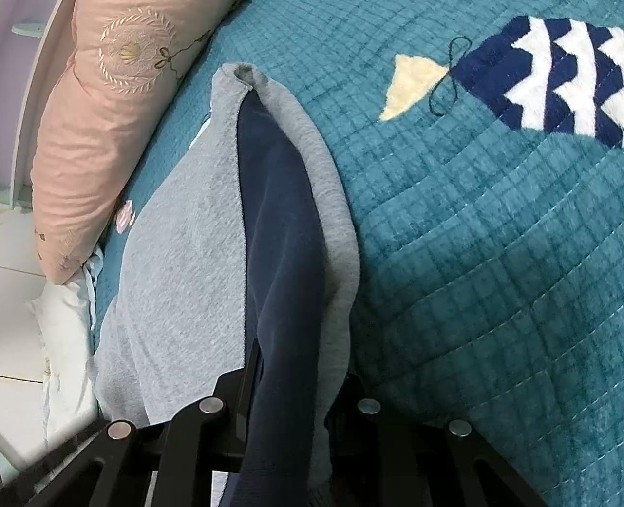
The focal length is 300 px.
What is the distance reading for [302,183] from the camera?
128 mm

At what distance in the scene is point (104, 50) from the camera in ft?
0.837

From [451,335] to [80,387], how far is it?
2.264 feet

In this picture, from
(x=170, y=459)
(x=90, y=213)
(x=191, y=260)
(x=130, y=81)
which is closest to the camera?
(x=170, y=459)

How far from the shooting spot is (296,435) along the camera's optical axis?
0.064 m

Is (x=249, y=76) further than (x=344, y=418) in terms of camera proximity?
Yes

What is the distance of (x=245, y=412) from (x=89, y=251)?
64.5 cm

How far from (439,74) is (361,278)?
3.81 inches

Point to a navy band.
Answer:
[278,249]

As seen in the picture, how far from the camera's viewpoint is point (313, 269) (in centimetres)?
10.3

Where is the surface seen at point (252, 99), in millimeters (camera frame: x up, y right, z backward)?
(93, -33, -161)

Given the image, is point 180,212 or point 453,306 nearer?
point 453,306

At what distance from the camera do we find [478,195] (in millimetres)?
90

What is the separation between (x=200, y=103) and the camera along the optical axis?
29.8cm

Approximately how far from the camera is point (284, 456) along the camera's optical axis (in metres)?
0.059

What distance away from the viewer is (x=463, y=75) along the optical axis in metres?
0.097

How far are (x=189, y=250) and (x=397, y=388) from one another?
0.135 m

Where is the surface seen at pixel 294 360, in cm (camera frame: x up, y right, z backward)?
(-3.0, -0.5, -8.0)
